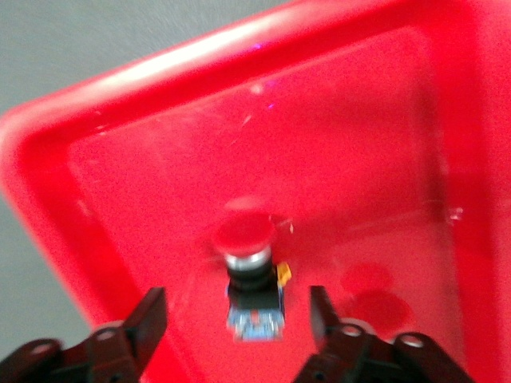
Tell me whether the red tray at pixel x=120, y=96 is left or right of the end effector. Left.
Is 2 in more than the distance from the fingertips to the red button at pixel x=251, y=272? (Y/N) Y.
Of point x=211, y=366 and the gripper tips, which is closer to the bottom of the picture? Point x=211, y=366.
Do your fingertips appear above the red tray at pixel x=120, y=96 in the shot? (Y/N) N.
